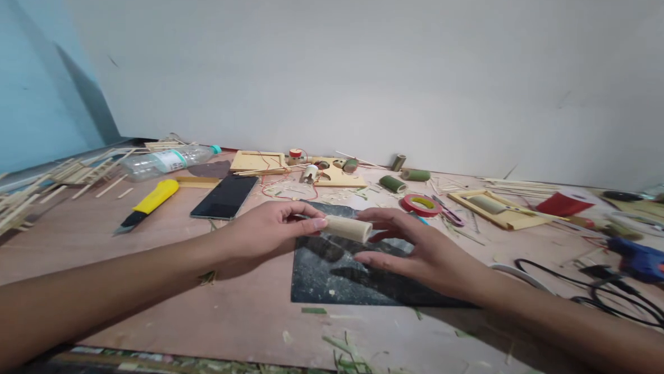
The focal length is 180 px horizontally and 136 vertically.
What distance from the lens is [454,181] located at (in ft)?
1.857

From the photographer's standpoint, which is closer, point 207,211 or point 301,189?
point 207,211

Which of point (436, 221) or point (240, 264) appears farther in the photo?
point (436, 221)

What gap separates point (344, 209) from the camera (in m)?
0.354

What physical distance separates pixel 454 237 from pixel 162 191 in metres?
0.546

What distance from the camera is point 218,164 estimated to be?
44.2 centimetres

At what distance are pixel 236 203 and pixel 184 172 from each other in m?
0.216

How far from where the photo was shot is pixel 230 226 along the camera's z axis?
0.568 ft

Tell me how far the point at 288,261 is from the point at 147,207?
26.4 cm

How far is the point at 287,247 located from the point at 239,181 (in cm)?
23.3

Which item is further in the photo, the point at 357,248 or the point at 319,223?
the point at 357,248

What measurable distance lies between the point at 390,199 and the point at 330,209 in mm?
154

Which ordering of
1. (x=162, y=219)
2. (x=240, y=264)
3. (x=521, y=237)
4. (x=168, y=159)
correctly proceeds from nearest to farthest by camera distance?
(x=240, y=264)
(x=162, y=219)
(x=168, y=159)
(x=521, y=237)

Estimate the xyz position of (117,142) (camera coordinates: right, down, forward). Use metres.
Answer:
(-0.679, -0.185, 0.465)

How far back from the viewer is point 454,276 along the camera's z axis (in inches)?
7.60

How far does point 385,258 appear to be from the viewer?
20.7cm

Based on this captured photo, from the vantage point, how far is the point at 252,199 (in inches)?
13.20

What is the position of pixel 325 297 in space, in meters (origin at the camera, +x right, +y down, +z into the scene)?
(-0.009, 0.167, 0.208)

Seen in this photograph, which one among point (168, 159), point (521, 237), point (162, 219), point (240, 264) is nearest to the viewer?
point (240, 264)

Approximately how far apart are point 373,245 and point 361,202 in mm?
125

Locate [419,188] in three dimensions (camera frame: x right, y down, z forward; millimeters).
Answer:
(220, 5, 492)

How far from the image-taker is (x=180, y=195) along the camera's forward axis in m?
0.309

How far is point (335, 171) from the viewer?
0.479 m
